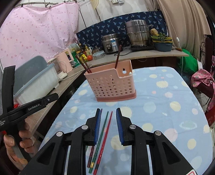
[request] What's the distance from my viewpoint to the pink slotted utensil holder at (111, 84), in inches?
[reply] ~12.5 inches
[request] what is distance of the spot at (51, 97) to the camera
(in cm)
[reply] ~16.6 centimeters
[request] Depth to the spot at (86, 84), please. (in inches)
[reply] ~23.7 inches
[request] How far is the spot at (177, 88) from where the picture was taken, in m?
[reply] ~0.282 meters
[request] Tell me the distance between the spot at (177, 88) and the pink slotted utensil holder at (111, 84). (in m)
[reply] ~0.304 meters
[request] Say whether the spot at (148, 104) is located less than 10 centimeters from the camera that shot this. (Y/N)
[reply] N
